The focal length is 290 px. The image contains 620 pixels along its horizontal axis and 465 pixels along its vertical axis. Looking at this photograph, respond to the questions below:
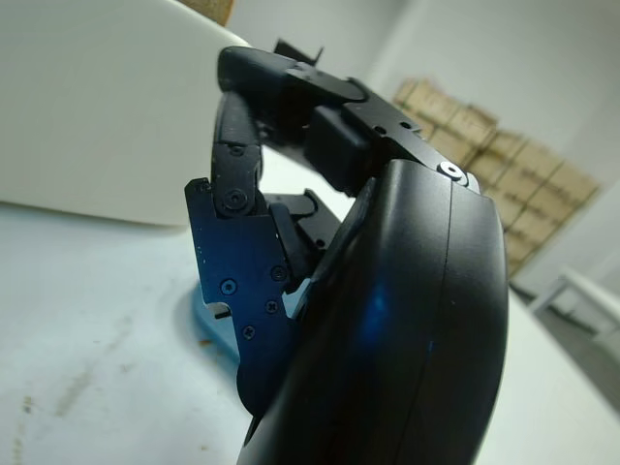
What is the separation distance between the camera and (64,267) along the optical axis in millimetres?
181

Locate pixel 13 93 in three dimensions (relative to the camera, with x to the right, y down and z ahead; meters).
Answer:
(-0.165, -0.078, 0.162)

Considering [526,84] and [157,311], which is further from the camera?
[526,84]

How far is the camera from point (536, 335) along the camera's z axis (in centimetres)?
49.0

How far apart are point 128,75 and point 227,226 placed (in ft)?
0.548

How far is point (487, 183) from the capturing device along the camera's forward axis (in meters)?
2.816

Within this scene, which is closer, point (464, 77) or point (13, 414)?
point (13, 414)

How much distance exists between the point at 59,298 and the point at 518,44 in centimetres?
362.9

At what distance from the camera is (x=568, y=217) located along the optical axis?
2.498 meters

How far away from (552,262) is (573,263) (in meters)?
0.159

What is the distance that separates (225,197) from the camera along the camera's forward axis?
0.080m

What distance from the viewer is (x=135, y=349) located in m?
0.162

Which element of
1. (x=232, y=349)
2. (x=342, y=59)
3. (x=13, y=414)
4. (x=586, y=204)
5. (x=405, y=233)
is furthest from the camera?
(x=342, y=59)

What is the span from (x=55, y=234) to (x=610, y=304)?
1.694 metres

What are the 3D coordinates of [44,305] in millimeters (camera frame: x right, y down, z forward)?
(-141, 42, 157)

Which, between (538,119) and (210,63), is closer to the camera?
(210,63)

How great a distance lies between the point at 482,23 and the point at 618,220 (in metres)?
2.047

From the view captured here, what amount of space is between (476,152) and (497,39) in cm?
101.6

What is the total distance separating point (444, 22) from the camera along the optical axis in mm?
2778

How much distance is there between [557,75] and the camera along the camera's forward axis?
8.349 ft

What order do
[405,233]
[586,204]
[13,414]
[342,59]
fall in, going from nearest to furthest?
[405,233]
[13,414]
[586,204]
[342,59]

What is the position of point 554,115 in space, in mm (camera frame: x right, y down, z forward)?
(2309, -1033, 2616)

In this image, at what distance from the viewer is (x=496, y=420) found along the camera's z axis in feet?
0.850
